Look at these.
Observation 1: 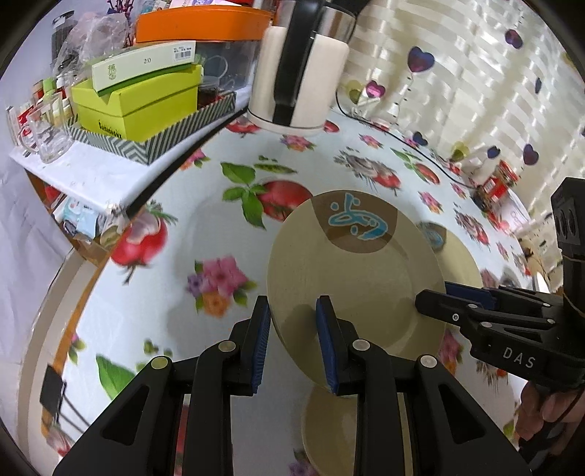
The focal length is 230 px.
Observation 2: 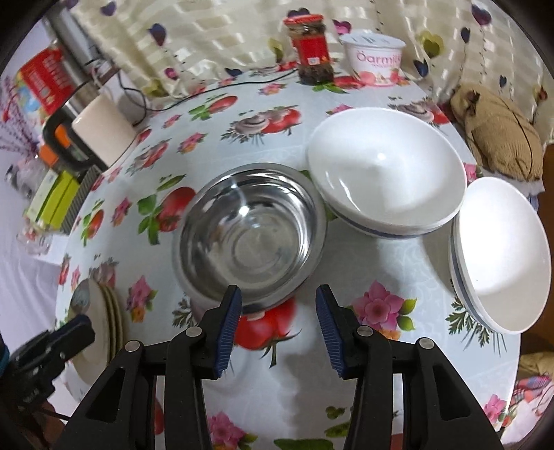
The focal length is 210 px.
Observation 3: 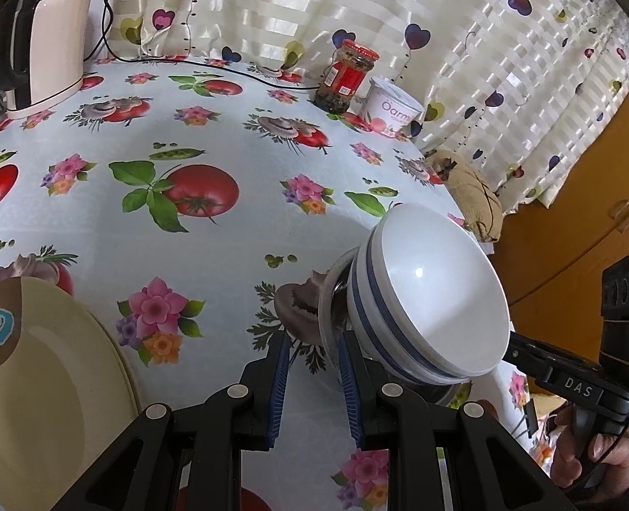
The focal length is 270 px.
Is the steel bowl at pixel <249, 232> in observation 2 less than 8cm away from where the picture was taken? no
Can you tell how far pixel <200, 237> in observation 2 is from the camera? 18.2cm
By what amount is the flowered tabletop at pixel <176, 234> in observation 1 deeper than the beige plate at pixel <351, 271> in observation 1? 4.3cm
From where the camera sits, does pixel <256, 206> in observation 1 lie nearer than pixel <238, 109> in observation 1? yes
